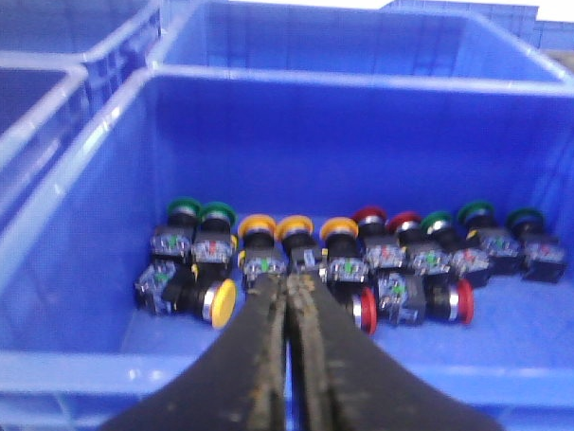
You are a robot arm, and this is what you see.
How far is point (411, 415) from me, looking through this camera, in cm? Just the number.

5.9

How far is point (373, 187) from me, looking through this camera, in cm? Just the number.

48.2

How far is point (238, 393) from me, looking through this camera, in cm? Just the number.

6.4

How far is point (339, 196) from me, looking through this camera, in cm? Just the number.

48.8

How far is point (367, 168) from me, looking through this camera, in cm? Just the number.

46.9

